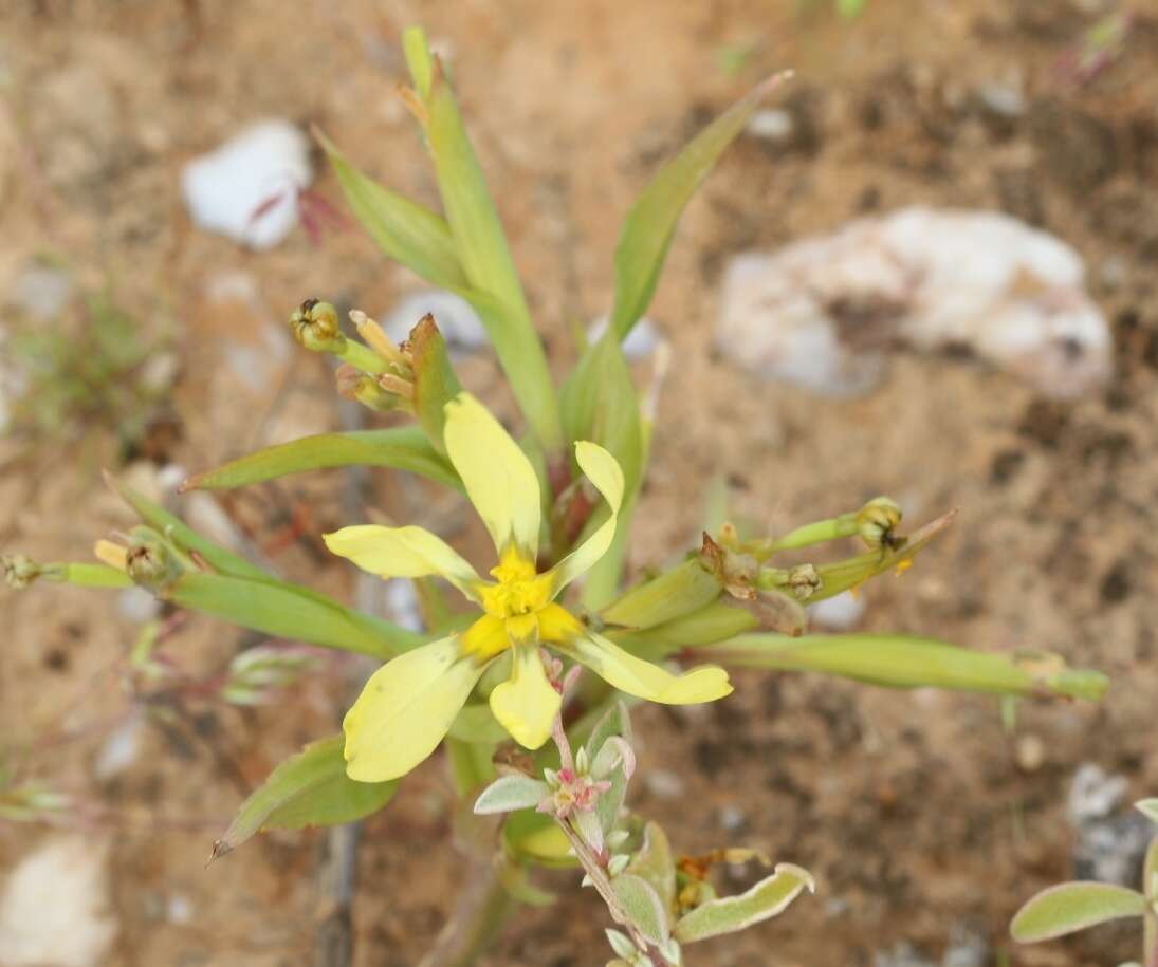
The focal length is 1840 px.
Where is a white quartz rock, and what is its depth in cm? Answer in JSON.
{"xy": [914, 302], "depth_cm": 29.6}
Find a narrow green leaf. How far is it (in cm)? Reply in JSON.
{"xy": [908, 662], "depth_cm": 22.1}
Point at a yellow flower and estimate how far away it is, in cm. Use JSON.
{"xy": [507, 612], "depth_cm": 19.3}
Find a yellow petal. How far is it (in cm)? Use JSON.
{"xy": [645, 672], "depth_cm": 18.4}
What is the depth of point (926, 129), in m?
0.310
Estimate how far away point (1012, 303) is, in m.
0.293
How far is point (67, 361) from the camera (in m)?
0.289
